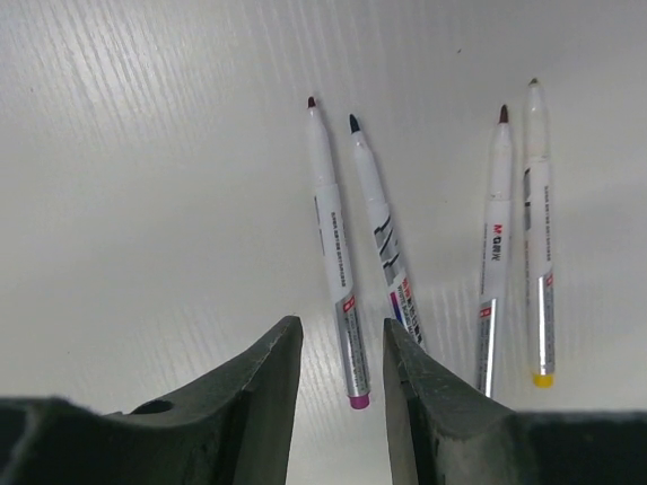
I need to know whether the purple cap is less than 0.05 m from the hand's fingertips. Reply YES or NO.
NO
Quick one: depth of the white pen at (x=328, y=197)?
Seen from the camera, the white pen at (x=328, y=197) lies at a depth of 0.174 m.
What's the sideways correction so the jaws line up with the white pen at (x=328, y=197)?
The left/right displacement of the white pen at (x=328, y=197) relative to the tool tip is 0.014 m left.
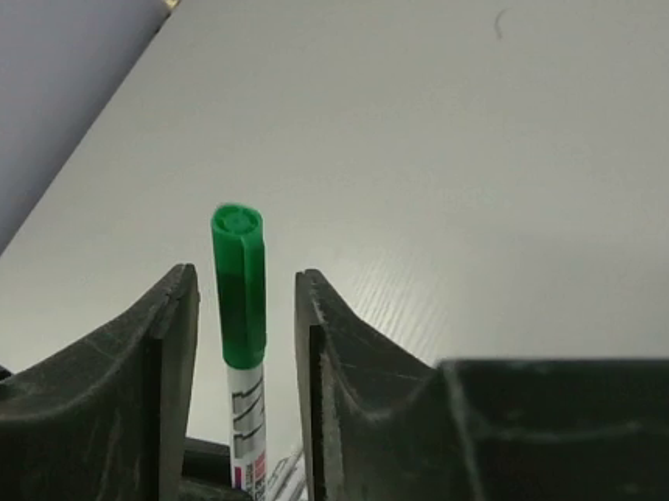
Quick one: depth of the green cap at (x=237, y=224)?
Seen from the camera, the green cap lies at a depth of 0.144 m.
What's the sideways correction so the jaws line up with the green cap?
The left/right displacement of the green cap relative to the tool tip is 0.005 m left.
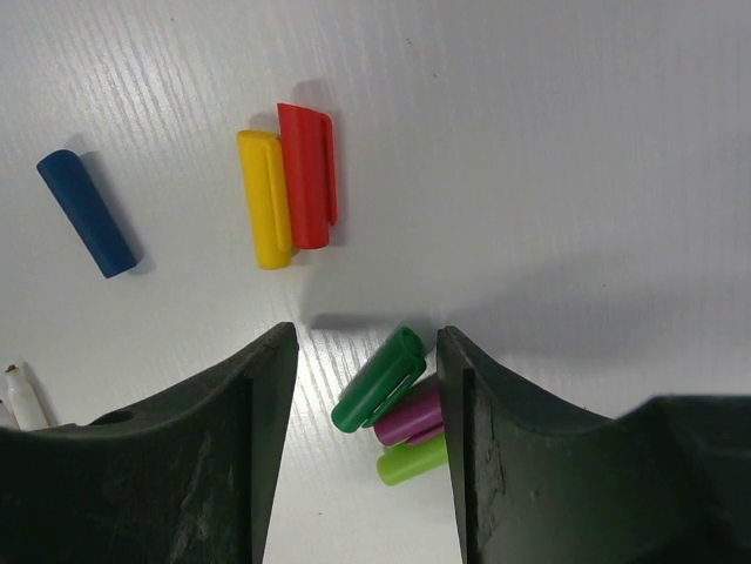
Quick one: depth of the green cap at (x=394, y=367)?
Seen from the camera, the green cap at (x=394, y=367) lies at a depth of 0.146 m.
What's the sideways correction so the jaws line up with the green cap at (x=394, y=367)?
The left/right displacement of the green cap at (x=394, y=367) relative to the tool tip is 0.006 m right.
